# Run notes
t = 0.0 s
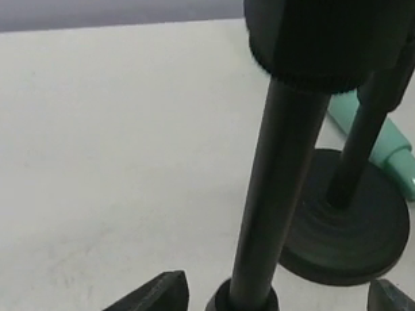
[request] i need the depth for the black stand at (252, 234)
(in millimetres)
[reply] 122 mm
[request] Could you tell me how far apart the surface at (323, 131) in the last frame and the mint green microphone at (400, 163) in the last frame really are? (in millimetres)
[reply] 71 mm
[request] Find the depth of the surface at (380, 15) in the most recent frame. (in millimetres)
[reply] 73 mm
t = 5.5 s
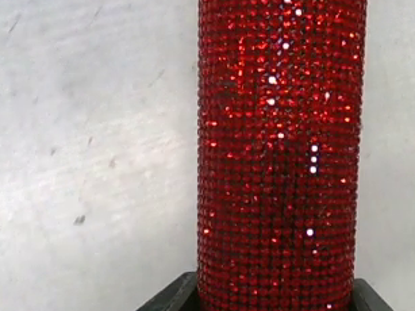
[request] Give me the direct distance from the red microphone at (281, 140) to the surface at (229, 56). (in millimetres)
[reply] 20 mm
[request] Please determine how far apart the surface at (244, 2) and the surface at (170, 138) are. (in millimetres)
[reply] 119 mm
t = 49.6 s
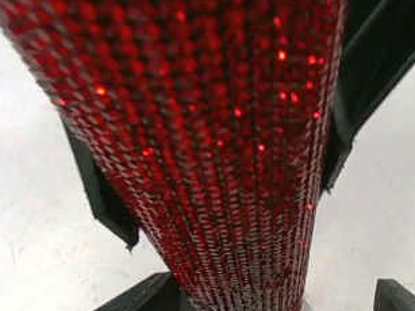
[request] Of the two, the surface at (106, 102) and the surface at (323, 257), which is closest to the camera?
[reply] The surface at (106, 102)
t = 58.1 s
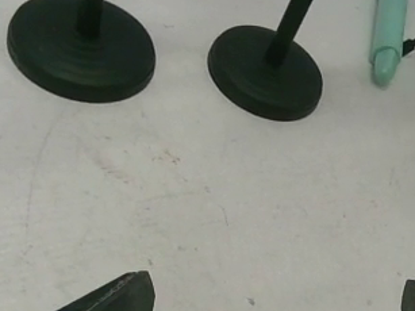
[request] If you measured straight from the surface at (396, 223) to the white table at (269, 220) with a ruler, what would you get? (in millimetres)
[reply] 119 mm
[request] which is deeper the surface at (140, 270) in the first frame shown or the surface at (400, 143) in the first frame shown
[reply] The surface at (400, 143) in the first frame shown
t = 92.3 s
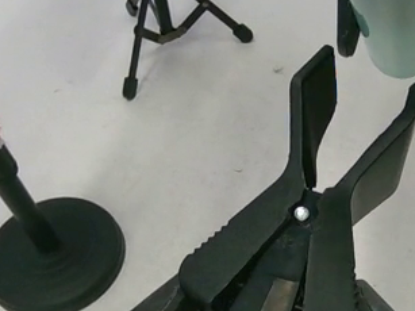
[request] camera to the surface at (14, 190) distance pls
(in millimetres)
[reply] 380 mm
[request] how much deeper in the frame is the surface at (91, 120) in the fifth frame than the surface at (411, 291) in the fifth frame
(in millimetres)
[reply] 169 mm
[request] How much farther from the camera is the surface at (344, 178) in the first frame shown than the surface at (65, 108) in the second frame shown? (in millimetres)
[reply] 103 mm
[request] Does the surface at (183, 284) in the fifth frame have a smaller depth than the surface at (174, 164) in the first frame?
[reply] Yes
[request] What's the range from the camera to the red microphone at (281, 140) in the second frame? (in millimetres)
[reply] 109 mm
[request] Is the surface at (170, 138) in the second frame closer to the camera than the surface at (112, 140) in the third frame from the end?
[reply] No
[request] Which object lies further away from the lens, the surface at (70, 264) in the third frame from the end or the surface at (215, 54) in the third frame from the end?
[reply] The surface at (70, 264) in the third frame from the end
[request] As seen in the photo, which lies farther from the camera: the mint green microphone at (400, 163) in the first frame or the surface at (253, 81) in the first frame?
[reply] The surface at (253, 81) in the first frame
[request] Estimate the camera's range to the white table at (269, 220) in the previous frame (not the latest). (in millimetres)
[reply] 398 mm
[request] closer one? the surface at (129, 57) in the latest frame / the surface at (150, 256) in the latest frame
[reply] The surface at (150, 256) in the latest frame
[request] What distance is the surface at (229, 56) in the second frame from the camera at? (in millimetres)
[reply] 113 mm
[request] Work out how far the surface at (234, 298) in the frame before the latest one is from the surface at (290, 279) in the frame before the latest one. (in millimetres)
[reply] 46 mm
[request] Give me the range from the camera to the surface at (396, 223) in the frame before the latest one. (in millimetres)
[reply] 433 mm
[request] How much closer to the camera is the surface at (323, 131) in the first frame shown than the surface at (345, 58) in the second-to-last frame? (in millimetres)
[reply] 146 mm
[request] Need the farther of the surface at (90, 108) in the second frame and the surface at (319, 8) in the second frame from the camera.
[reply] The surface at (90, 108) in the second frame
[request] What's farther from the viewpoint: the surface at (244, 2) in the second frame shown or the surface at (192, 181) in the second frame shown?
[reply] The surface at (192, 181) in the second frame shown
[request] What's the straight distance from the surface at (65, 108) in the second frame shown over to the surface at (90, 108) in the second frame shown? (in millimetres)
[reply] 9 mm
